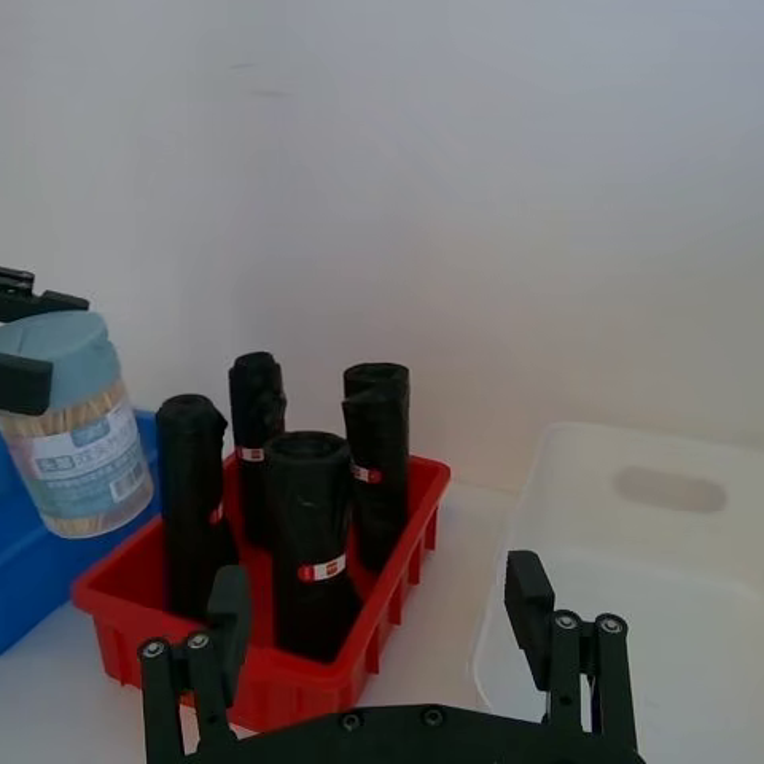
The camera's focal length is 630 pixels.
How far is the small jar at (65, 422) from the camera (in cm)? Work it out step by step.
Actual size ≈ 8.8 cm
Endpoints: (31, 318), (102, 532)
Apparent size = √((102 − 31)² + (532 − 318)²) = 225 px
Distance = focal length × actual size ÷ apparent size = 630 × 8.8 ÷ 225 = 24.6 cm
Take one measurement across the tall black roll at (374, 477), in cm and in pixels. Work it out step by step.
Actual size ≈ 16.0 cm
Endpoints: (374, 570), (376, 363)
Apparent size = √((376 − 374)² + (570 − 363)²) = 207 px
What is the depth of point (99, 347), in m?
0.23
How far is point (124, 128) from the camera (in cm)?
62.7
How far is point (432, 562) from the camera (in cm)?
50.3
